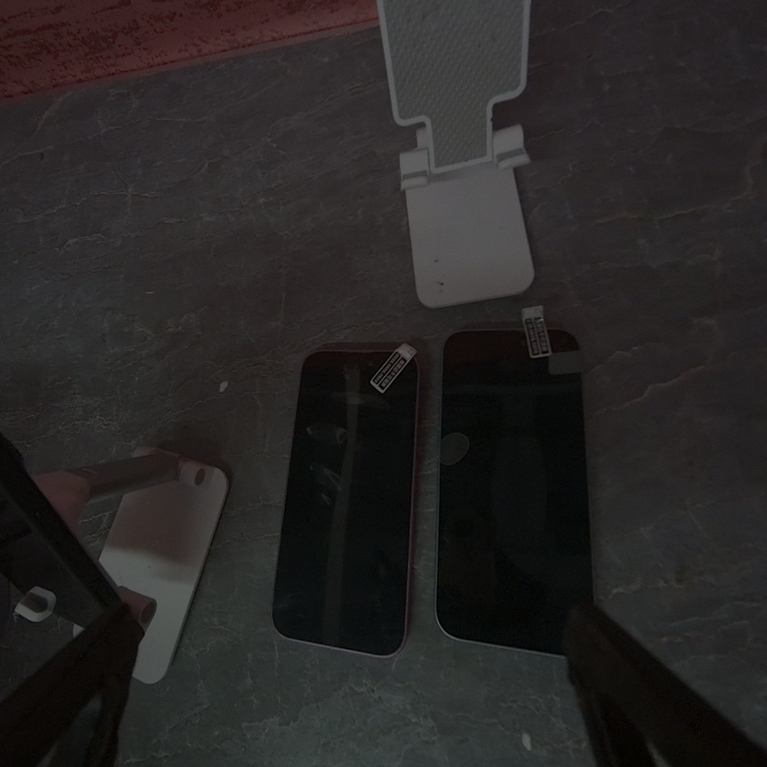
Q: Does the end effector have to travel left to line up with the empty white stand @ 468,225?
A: No
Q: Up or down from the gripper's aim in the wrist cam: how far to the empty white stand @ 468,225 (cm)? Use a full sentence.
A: To bring the jaws onto the empty white stand @ 468,225 vertically in the wrist view, the gripper should travel 4.9 centimetres up.
